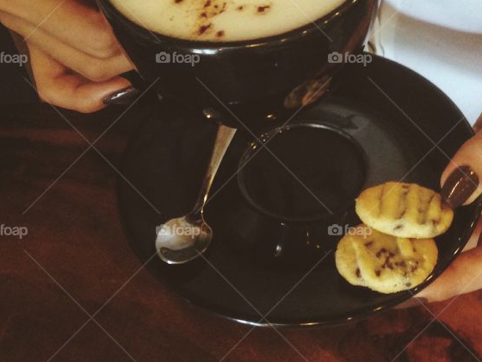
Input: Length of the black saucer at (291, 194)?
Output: around 164 millimeters
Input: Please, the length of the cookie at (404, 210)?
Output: Looks like 42 millimeters.
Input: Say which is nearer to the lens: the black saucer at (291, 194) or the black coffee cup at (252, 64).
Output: Pretty sure it's the black coffee cup.
